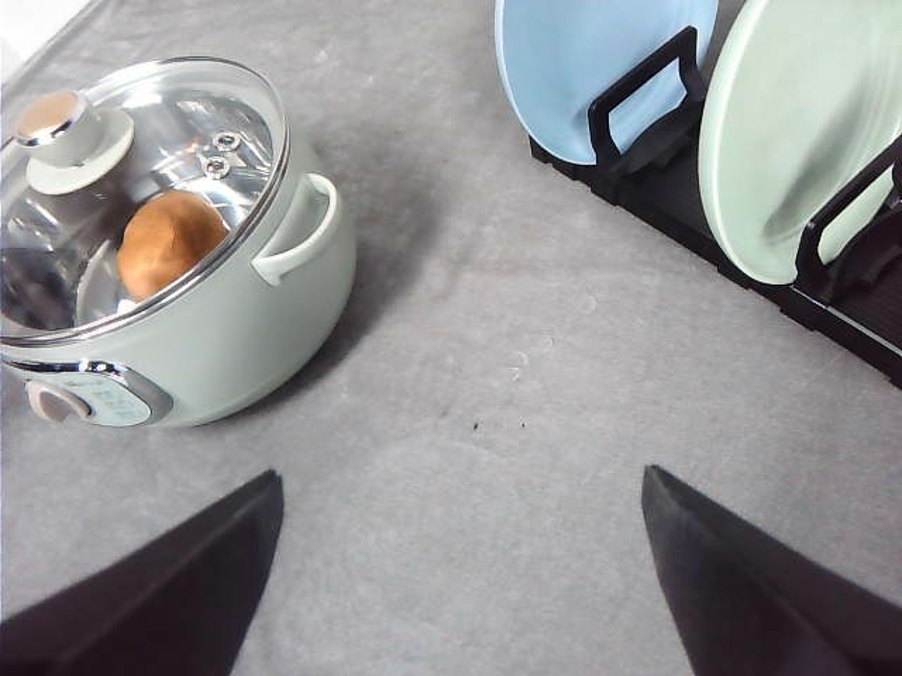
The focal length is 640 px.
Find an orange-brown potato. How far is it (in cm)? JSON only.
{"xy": [176, 228], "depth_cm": 43.8}
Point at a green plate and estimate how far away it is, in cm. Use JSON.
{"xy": [804, 109], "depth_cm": 38.3}
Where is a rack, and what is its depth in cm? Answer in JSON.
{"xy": [847, 299], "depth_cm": 40.0}
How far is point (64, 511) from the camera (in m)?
0.46
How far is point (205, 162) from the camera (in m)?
0.50
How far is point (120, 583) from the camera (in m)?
0.08
